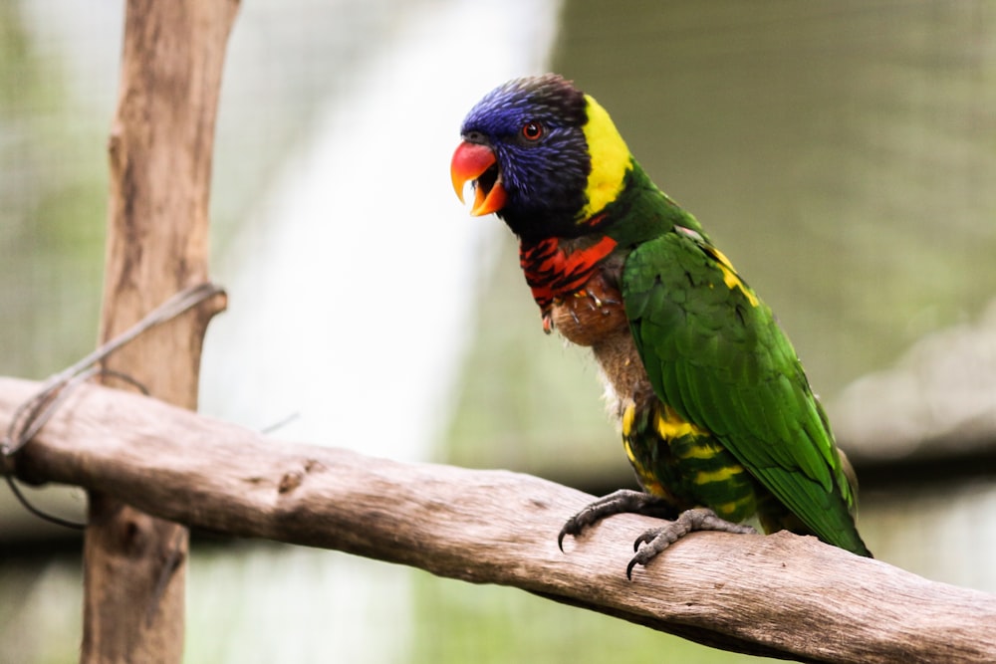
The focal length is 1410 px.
the rainbow lorikeet at 654,326 z-depth: 44.1 cm
